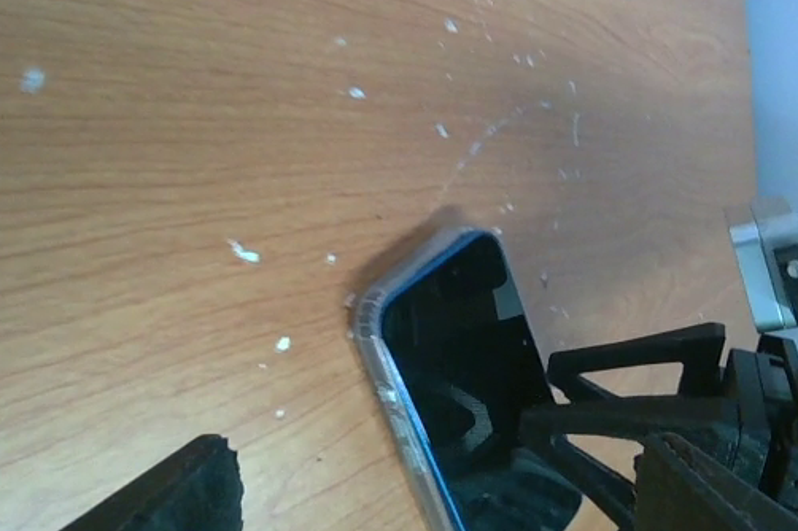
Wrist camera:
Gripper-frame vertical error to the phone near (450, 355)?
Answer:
65 mm down
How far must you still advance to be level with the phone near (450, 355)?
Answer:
126 mm
